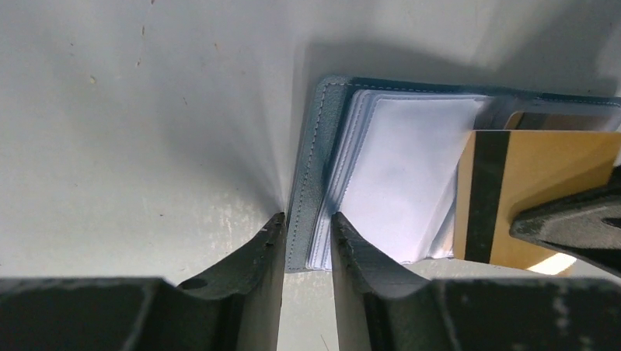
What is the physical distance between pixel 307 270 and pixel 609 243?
0.133 metres

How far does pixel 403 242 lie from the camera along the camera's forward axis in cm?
17.7

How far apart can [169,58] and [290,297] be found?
13.8 centimetres

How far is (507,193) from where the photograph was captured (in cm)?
15.3

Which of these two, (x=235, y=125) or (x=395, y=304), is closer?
(x=395, y=304)

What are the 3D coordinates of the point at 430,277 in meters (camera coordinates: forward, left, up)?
(0.213, -0.077, -0.065)

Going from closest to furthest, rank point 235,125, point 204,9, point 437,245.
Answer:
point 204,9 < point 235,125 < point 437,245

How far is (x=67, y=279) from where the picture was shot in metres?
0.034

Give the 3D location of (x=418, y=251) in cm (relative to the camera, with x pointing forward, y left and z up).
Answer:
(18.5, -6.0, -4.3)

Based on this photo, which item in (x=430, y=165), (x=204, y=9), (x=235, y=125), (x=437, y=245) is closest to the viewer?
(x=204, y=9)

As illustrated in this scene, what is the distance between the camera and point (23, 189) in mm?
113

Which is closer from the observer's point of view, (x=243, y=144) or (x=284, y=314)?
(x=243, y=144)

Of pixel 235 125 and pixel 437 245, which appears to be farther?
pixel 437 245

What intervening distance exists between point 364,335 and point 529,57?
0.137m

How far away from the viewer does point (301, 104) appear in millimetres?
123

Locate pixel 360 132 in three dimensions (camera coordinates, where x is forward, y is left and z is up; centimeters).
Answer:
(13.1, -1.9, 1.7)

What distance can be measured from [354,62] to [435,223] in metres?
0.100

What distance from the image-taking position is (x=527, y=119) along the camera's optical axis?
14.5 cm

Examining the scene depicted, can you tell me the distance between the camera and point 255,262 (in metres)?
0.090

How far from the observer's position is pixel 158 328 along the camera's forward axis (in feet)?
0.113

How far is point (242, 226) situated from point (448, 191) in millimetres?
100

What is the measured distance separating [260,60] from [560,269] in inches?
7.27

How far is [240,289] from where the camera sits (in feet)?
0.224
